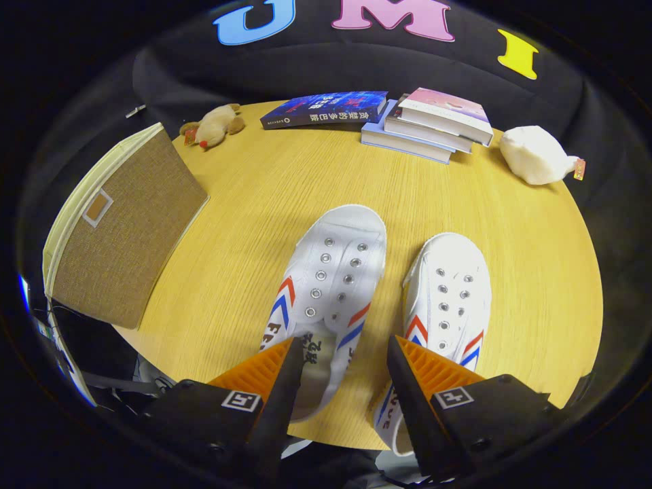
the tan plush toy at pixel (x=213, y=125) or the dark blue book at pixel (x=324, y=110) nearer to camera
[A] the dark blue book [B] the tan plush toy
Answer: A
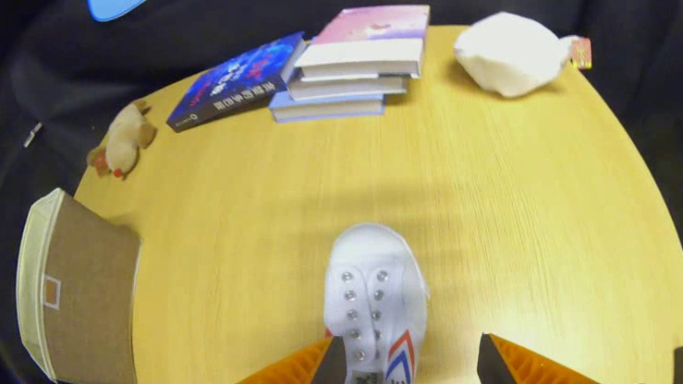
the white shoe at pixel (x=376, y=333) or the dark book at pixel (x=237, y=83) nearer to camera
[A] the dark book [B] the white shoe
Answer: B
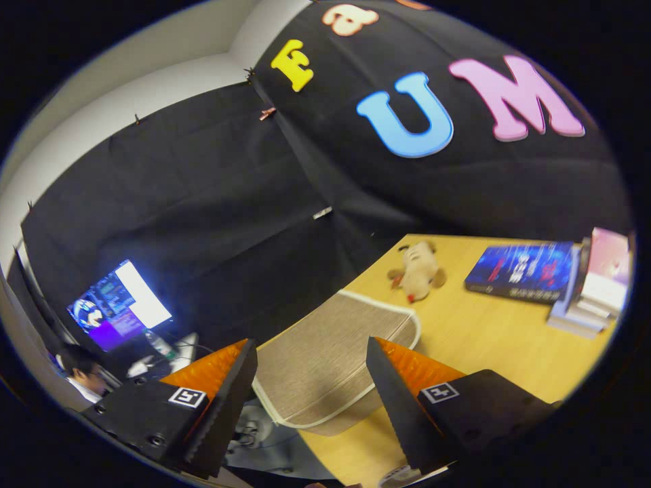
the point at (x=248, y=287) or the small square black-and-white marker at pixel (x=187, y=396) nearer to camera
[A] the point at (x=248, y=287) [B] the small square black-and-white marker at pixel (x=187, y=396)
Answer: B
